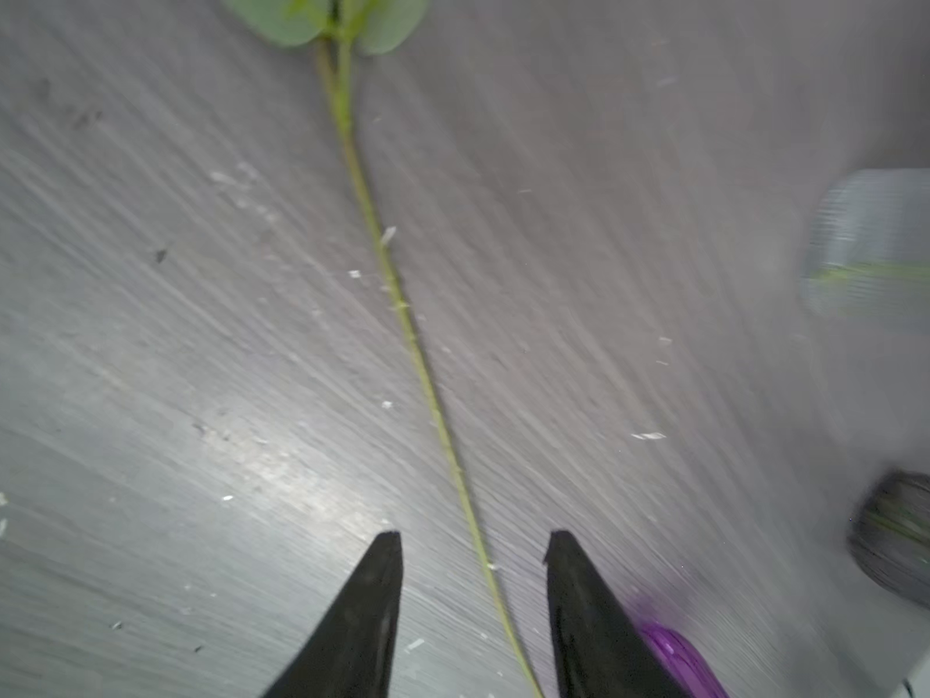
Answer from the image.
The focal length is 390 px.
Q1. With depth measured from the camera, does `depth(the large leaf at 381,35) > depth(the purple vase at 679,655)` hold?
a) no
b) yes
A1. a

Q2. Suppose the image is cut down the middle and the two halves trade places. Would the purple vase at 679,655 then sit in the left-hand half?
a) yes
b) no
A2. a

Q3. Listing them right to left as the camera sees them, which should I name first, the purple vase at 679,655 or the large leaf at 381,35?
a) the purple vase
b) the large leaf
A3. a

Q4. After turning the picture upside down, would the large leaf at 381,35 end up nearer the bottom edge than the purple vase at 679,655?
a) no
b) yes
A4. b

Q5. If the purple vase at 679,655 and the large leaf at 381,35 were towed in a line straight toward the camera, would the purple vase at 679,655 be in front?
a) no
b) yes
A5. a

